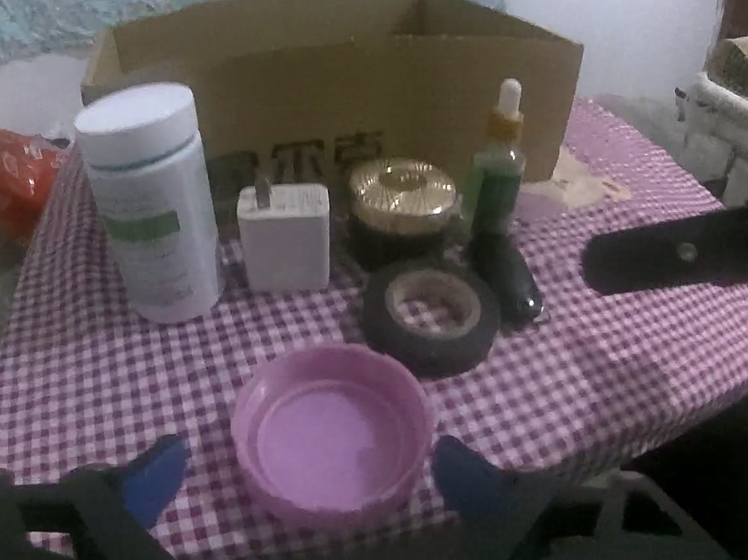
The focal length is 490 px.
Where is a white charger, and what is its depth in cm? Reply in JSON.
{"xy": [285, 236], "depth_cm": 22.4}
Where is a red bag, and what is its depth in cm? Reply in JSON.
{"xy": [8, 175], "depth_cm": 78.2}
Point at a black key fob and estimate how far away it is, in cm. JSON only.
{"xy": [513, 278], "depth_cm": 23.7}
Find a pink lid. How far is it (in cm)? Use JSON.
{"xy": [333, 432], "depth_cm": 18.3}
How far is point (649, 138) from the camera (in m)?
1.516
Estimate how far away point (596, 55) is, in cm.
158.0
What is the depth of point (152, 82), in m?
0.203
